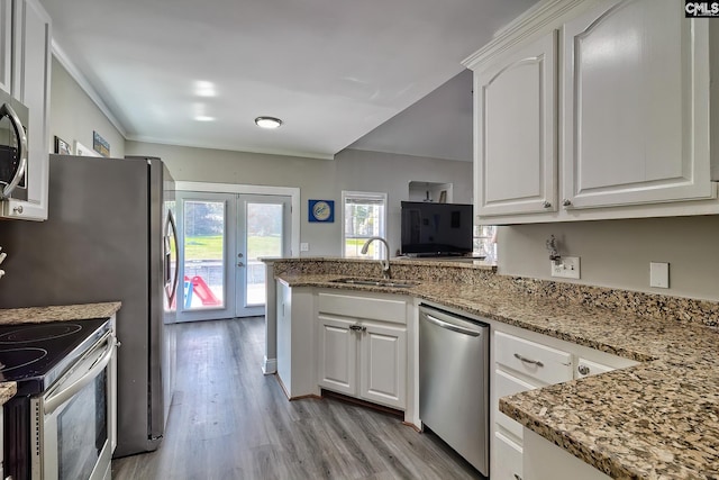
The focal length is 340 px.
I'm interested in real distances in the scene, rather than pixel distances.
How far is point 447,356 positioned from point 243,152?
14.5 ft

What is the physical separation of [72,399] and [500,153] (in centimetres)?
220

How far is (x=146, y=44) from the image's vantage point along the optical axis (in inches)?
92.3

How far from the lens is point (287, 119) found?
12.7ft

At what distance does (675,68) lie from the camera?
1192 millimetres

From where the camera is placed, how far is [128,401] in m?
1.90

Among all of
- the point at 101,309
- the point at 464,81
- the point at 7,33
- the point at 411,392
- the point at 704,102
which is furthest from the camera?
the point at 464,81

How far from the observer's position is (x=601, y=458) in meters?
0.54

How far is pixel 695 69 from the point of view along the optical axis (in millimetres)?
1145

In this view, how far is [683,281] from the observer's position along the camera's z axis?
55.3 inches

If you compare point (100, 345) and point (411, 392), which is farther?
point (411, 392)

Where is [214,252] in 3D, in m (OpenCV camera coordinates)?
(-2.13, 0.18, 5.03)

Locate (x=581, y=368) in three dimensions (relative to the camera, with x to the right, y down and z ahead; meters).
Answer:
(0.79, 0.45, 1.22)

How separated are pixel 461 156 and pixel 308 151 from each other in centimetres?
289

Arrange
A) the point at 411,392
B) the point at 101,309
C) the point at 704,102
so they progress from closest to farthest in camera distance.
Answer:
the point at 704,102 < the point at 101,309 < the point at 411,392

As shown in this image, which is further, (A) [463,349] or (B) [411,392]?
(B) [411,392]

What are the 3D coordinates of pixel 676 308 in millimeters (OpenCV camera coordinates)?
(1295, 280, 1400)

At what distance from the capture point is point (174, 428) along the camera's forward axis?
2180mm

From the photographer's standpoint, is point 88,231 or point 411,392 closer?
point 88,231

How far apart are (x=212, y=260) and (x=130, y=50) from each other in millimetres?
3129

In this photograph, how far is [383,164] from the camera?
595cm

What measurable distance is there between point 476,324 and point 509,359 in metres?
0.21

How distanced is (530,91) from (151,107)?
3.55 metres
